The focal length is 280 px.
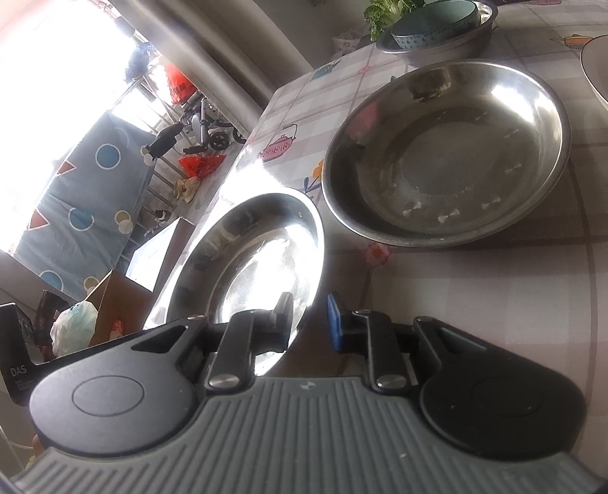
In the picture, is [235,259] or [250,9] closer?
[235,259]

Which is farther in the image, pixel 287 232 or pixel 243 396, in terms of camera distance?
pixel 287 232

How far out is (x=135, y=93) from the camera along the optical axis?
2.03 metres

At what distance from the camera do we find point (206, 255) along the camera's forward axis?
0.790 ft

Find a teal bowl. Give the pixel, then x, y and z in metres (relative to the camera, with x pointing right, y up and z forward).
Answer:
[429,19], at (0.156, 0.273, 0.264)

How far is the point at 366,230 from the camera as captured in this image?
0.17m

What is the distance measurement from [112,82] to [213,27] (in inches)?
52.82

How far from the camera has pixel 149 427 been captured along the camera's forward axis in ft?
0.12

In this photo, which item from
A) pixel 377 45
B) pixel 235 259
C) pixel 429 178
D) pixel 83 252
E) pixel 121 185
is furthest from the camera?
pixel 121 185

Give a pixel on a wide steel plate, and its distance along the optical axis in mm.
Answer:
[258,258], 228 mm

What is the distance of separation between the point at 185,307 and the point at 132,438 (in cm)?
20.4

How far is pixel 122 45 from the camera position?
5.754ft

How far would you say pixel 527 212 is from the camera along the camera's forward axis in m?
0.11

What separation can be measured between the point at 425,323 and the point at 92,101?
2742 millimetres

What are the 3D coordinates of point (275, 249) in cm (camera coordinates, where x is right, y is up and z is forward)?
(-2.6, -1.4, 22.1)

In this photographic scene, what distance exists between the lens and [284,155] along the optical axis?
1.209 feet

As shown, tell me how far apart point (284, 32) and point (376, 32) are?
117.4cm

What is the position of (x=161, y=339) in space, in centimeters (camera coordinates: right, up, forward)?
(-4.4, -3.3, 7.2)

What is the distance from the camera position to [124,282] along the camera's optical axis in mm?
550

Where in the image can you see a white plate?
[597, 64]

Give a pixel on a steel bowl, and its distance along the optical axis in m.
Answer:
(448,45), 0.217 m
